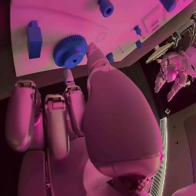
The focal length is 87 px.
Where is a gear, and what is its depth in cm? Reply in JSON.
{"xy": [70, 51], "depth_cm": 11.9}
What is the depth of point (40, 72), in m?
0.153
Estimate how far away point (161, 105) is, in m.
2.348
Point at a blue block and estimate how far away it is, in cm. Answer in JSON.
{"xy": [35, 39], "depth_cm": 6.0}
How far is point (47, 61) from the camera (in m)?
0.136
